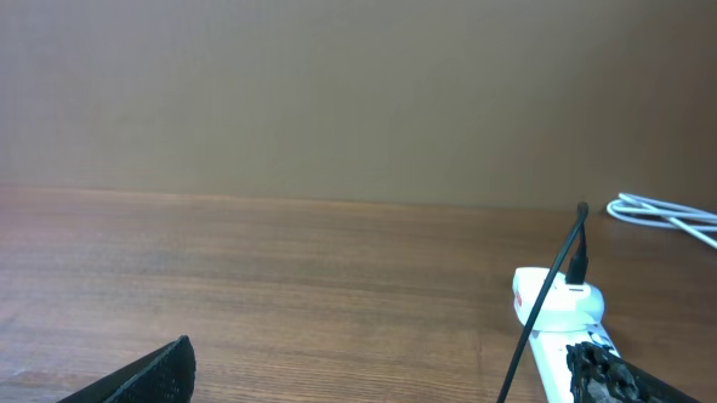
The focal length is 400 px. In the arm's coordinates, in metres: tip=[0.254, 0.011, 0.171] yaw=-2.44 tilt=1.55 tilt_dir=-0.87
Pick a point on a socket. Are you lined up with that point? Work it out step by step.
Socket: at (558, 305)
Spot straight below the gripper: below the image
Gap right in the image ≈ 0.150 m
Gap up in the image ≈ 0.198 m
Image right, in the arm's axes = (cos(yaw), sin(yaw)) = (cos(-2.44), sin(-2.44)) = (-0.764, -0.645)
Image up, in the arm's axes = (-sin(yaw), cos(yaw)) = (0.645, -0.764)
Move = gap right * image right + gap up * image up = 0.150 * (-0.764, -0.645) + 0.198 * (0.645, -0.764) = (0.013, -0.248) m
Target = tip + move = (0.254, 0.011) + (0.013, -0.248) = (0.267, -0.237) m
Distance to move = sqrt(0.013^2 + (-0.248)^2) = 0.248 m
Lined up (within 0.02 m)? 0.248 >= 0.02, so no
